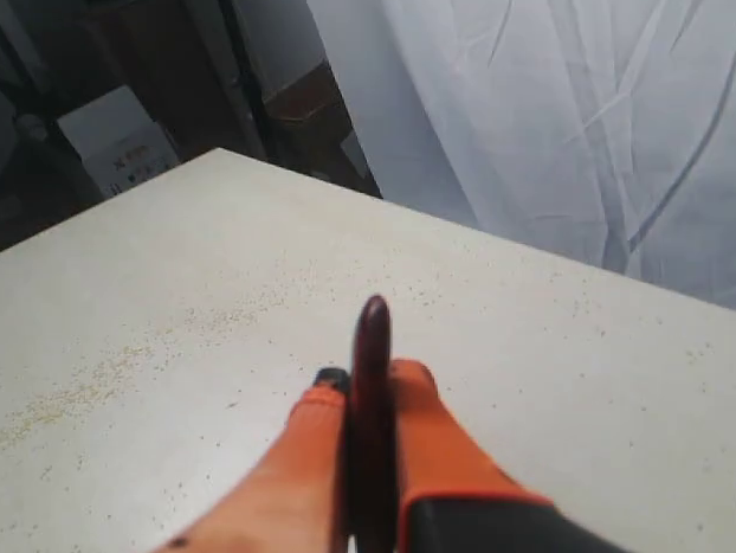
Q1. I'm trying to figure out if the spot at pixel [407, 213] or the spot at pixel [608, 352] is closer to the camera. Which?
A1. the spot at pixel [608, 352]

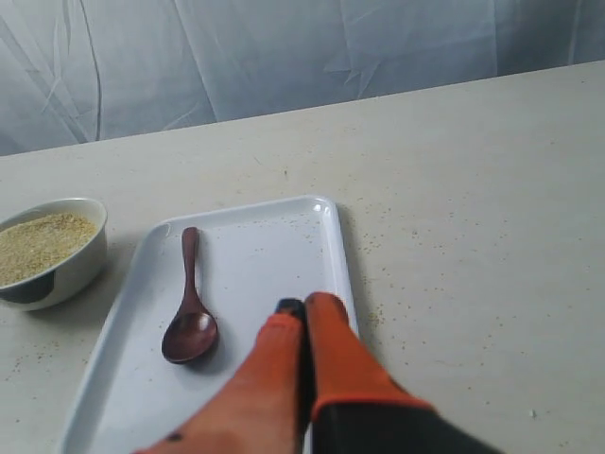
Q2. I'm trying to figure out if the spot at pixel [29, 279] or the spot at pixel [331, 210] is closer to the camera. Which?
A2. the spot at pixel [29, 279]

